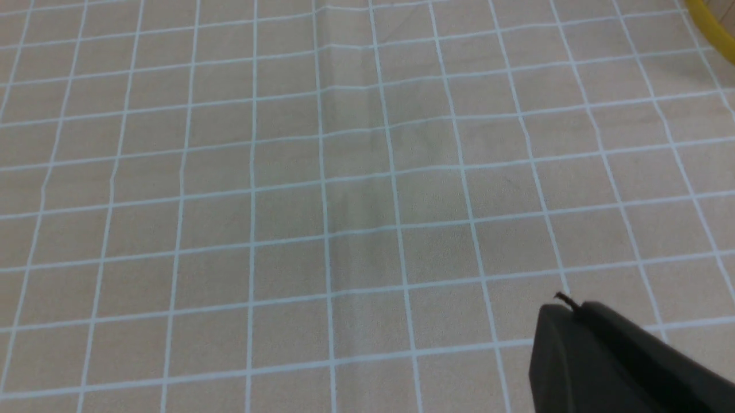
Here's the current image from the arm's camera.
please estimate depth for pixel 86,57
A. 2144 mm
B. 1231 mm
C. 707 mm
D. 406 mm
D
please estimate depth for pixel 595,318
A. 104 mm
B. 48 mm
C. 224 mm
A
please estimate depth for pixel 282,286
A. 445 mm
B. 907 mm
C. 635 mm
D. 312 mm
D
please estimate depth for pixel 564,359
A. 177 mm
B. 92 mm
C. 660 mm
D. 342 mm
B
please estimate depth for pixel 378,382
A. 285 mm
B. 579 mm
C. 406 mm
A
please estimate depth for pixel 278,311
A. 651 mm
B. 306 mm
B
